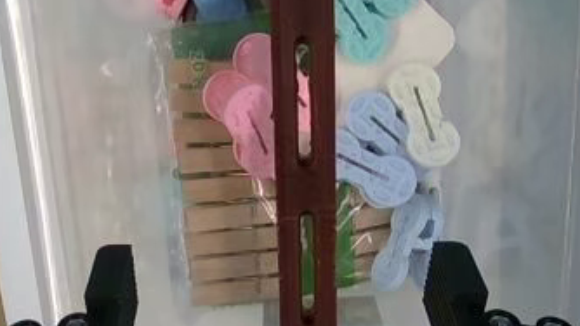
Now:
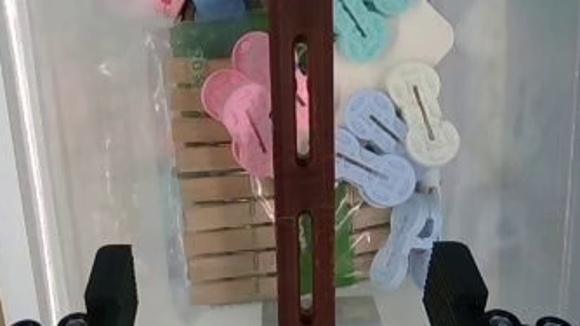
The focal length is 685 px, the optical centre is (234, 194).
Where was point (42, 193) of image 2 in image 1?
[44, 194]
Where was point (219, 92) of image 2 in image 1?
[220, 93]
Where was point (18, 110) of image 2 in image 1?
[20, 111]
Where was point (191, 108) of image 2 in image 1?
[192, 109]
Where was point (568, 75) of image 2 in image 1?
[569, 76]
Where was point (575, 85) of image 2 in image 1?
[576, 87]
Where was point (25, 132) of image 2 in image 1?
[26, 133]
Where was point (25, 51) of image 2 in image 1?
[27, 52]
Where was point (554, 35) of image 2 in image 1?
[555, 36]
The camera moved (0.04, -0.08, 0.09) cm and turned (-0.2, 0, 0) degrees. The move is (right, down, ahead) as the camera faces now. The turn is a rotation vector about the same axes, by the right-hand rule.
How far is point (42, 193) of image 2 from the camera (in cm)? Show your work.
Match in image 1: (44, 194)
Lens distortion: small
Corrected for the turn = (44, 194) rotated by (0.2, 0, 0) degrees = (44, 192)
Parallax in x = 44 − 42 = 2 px, too small to triangulate
Depth by eye ≈ 41.8 cm
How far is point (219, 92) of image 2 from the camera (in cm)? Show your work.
Match in image 1: (220, 93)
Lens distortion: small
Corrected for the turn = (220, 93) rotated by (0.2, 0, 0) degrees = (220, 91)
Parallax in x = 220 − 219 = 1 px, too small to triangulate
Depth by eye ≈ 34.8 cm
